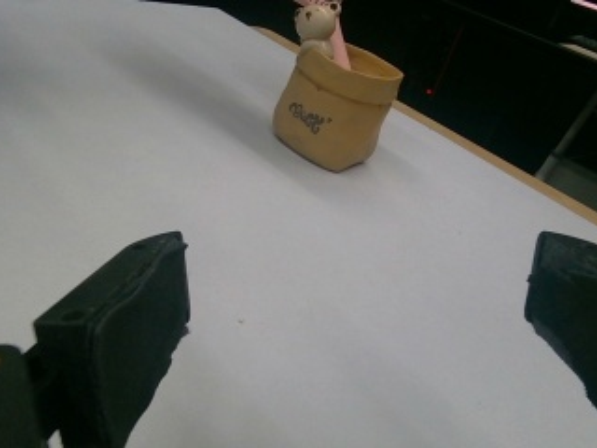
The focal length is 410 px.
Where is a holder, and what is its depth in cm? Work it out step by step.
Position in the image: (334, 105)
Endpoints: (288, 85), (381, 125)
Apparent size = sqrt((381 - 288)^2 + (125 - 85)^2) = 101 px
True size: about 7.5 cm
Depth = focal length * true size / apparent size = 410 * 7.5 / 101 = 30.4 cm
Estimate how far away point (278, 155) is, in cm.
31.0
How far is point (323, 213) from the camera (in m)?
0.266
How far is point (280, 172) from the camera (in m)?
0.290
